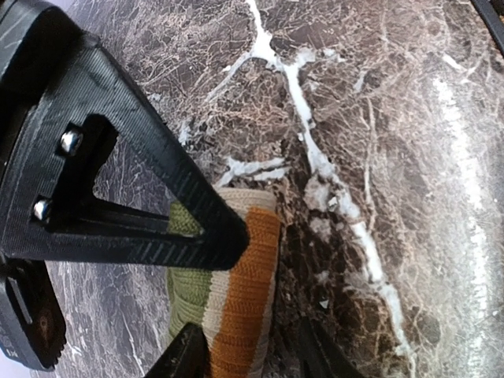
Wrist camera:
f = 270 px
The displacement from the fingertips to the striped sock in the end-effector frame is 0.007 metres left, 0.014 metres up and 0.002 metres forward.
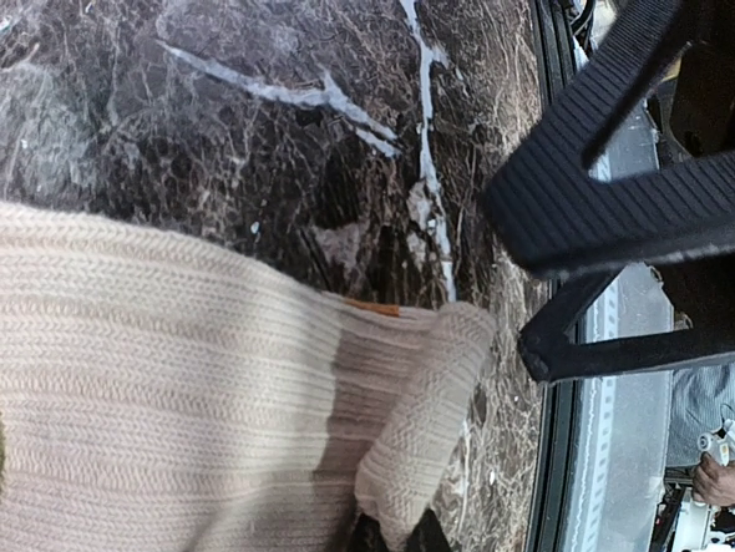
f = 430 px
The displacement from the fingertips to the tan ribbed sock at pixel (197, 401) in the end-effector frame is 0.033 metres left, 0.044 metres up and 0.011 metres back.
